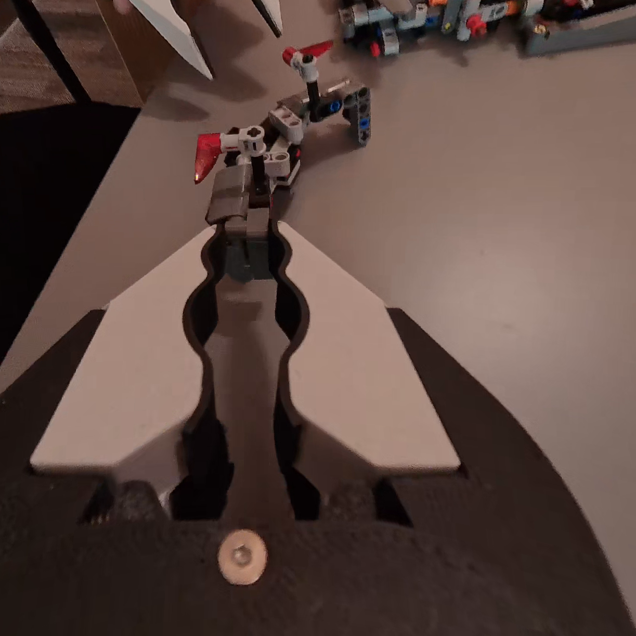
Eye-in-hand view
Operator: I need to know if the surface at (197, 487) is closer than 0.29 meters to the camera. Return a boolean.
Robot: true
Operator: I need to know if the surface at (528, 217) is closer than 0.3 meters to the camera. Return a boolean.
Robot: true
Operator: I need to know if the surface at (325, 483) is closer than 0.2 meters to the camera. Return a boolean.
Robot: true
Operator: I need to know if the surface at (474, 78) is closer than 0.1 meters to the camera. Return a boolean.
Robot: false
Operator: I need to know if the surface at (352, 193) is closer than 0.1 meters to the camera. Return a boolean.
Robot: false
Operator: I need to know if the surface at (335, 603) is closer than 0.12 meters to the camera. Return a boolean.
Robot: true
